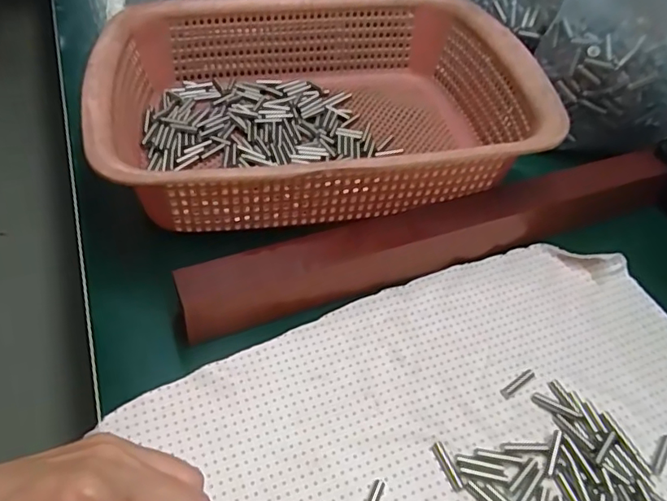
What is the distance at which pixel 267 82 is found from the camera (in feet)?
1.545

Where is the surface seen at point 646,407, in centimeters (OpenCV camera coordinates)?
(16.7, 8.4, 31.1)

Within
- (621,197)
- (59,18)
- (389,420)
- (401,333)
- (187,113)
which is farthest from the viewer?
(59,18)

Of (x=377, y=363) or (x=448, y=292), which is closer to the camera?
(x=377, y=363)

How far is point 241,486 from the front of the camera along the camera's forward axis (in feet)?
0.851

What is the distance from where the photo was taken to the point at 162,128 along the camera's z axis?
15.93 inches

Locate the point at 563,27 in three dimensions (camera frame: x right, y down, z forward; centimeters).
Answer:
(17.1, -16.8, 41.3)

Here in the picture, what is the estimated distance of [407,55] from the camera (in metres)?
0.484

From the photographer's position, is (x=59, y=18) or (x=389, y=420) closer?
(x=389, y=420)

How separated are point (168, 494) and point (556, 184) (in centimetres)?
29.6

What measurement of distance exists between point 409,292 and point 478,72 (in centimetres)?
19.5

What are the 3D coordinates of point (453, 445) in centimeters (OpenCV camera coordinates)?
(5.9, 9.7, 28.4)

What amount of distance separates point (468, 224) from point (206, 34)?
0.881ft

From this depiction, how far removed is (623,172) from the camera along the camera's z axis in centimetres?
38.8

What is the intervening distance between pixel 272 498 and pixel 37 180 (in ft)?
5.414

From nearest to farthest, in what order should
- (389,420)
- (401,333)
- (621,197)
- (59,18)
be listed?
(389,420) < (401,333) < (621,197) < (59,18)

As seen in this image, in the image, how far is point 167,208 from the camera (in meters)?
0.323

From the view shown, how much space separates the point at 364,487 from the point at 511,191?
0.205 m

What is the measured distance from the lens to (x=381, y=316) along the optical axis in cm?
33.2

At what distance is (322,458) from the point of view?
0.273m

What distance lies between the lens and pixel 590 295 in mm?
361

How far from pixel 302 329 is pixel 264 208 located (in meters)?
0.077

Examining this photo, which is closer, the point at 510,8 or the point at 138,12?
the point at 138,12
